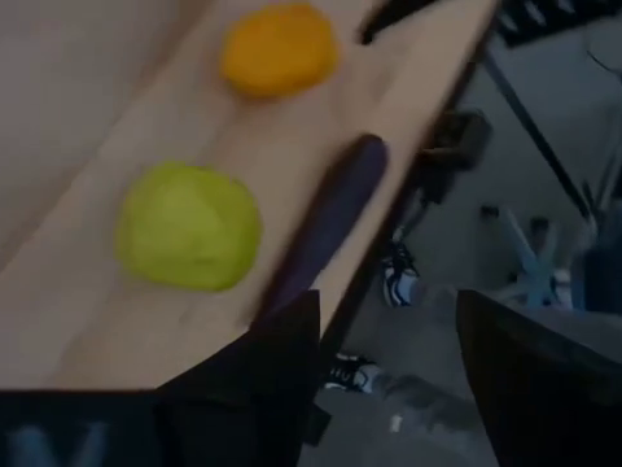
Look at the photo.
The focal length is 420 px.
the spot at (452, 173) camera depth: 34.4cm
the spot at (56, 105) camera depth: 24.1cm
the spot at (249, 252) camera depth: 23.5cm
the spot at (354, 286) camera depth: 34.8cm
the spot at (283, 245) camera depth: 31.3cm
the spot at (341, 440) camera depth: 130.3cm
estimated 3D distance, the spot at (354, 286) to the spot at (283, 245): 7.5cm
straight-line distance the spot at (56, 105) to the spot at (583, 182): 251.8cm
